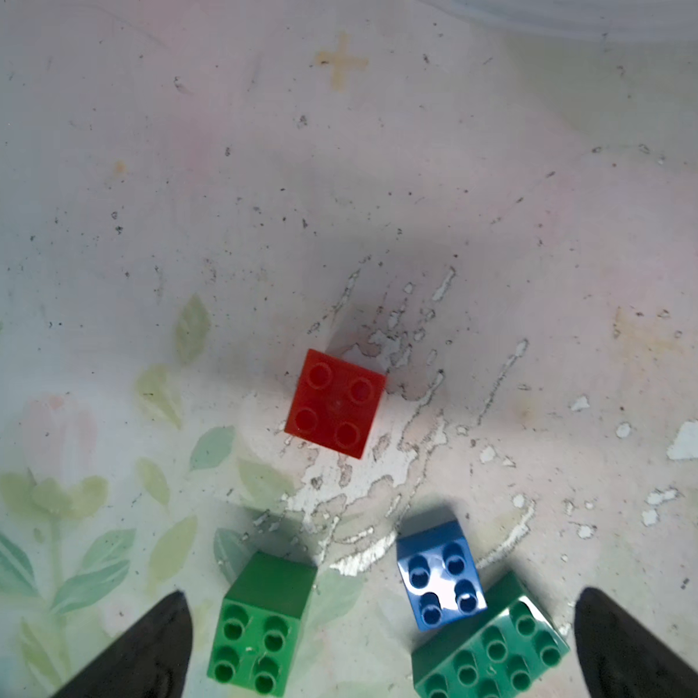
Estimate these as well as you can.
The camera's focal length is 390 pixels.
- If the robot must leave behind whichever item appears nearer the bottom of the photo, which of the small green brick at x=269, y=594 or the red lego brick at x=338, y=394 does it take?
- The red lego brick
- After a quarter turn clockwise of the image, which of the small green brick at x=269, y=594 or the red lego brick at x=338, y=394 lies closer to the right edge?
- The red lego brick
